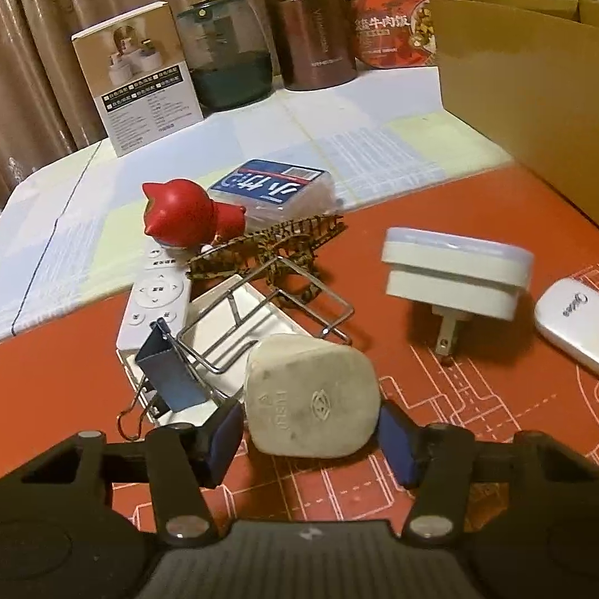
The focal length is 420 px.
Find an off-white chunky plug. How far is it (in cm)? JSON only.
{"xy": [313, 392], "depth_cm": 14.0}
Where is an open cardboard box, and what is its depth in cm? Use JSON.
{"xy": [571, 102], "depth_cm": 20.4}
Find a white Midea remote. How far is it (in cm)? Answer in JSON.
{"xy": [594, 326], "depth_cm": 16.1}
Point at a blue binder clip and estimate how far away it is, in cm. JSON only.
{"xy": [168, 368], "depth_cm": 17.5}
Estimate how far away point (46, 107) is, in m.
1.107
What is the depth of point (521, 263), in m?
0.143
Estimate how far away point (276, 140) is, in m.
0.414
